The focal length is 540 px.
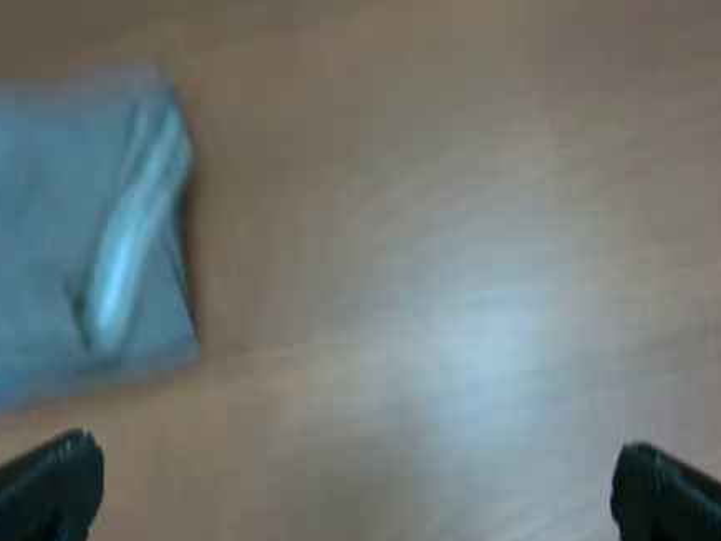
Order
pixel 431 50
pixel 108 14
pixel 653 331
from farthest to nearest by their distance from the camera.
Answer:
1. pixel 108 14
2. pixel 431 50
3. pixel 653 331

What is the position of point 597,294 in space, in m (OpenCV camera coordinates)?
(0.199, 0.020, 0.450)

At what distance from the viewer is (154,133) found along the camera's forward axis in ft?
1.491

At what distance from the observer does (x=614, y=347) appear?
1.432 ft

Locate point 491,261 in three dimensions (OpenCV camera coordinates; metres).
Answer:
(0.114, -0.008, 0.467)

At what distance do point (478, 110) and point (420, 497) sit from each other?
0.347 m

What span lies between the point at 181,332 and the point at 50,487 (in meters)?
0.368

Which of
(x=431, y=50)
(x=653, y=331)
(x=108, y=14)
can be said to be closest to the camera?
(x=653, y=331)

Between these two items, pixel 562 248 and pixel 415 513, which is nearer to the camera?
pixel 415 513

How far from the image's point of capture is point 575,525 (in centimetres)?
40.3

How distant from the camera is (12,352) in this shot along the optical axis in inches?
14.99

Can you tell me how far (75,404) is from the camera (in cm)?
46.8

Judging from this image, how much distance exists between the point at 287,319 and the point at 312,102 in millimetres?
218

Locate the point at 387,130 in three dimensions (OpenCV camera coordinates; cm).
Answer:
(2.5, -13.3, 51.4)

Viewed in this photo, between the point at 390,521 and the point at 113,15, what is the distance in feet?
1.881

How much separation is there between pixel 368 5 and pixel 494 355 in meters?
0.377

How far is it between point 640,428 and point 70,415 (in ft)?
1.553

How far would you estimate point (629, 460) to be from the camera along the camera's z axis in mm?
92

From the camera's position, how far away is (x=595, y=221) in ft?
1.535

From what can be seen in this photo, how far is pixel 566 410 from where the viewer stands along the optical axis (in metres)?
0.427

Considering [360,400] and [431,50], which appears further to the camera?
[431,50]

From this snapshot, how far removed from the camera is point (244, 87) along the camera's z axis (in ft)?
1.786

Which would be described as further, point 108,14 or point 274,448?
point 108,14
